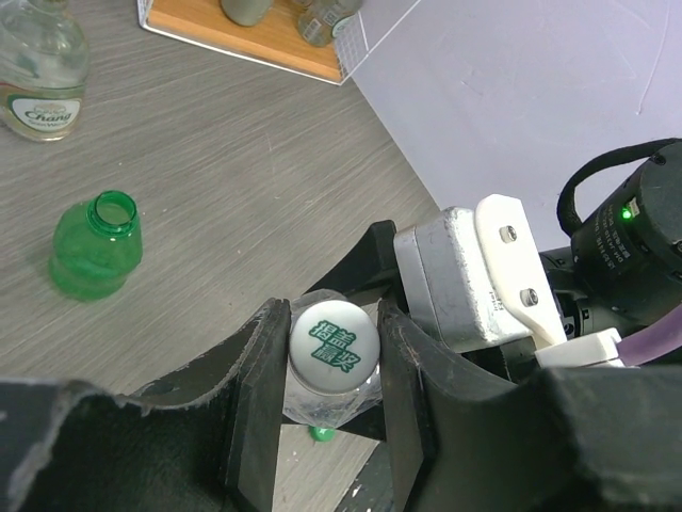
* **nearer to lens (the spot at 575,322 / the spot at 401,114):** spot at 575,322
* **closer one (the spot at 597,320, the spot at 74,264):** spot at 597,320
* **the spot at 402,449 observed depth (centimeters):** 9
